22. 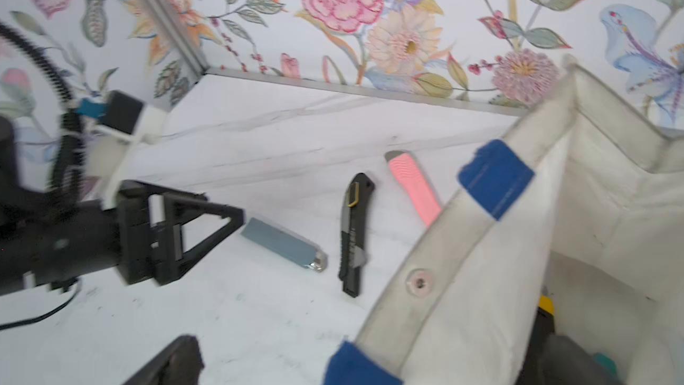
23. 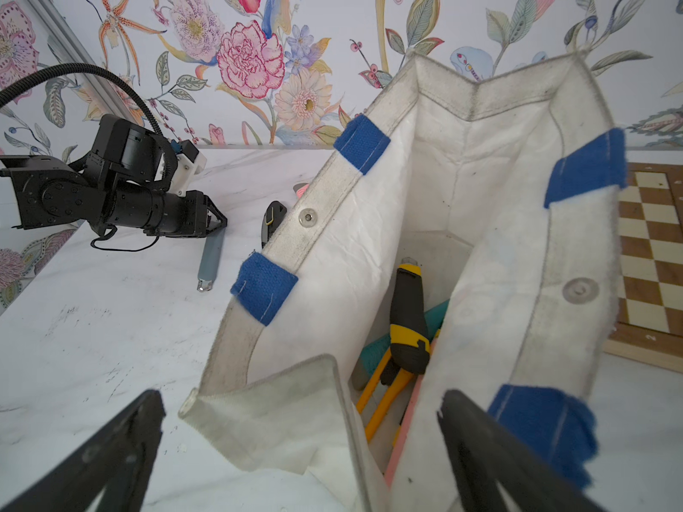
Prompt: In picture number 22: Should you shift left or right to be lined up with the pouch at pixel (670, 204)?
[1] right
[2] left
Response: [1]

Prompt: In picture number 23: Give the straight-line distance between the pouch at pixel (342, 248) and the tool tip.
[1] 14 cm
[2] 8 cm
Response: [1]

